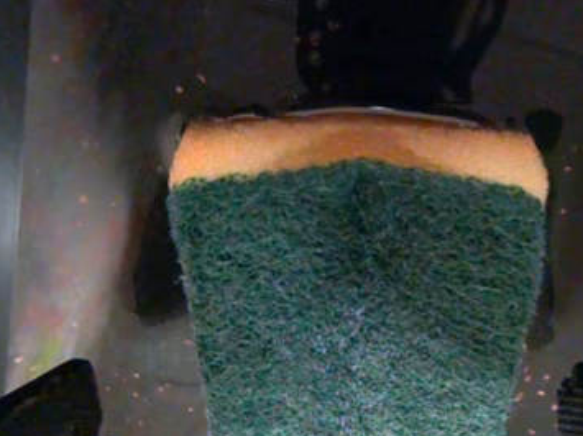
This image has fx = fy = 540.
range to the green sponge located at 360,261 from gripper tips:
3.3 cm
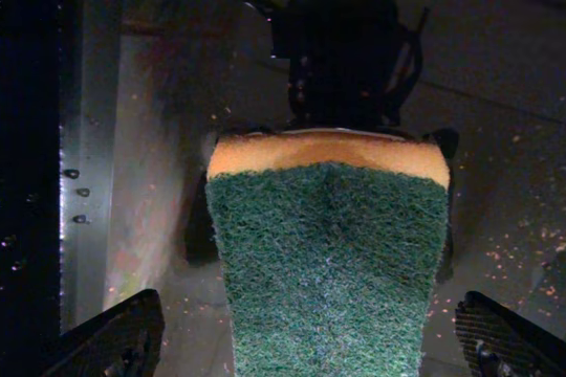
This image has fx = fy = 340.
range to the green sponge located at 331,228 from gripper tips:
3.2 cm
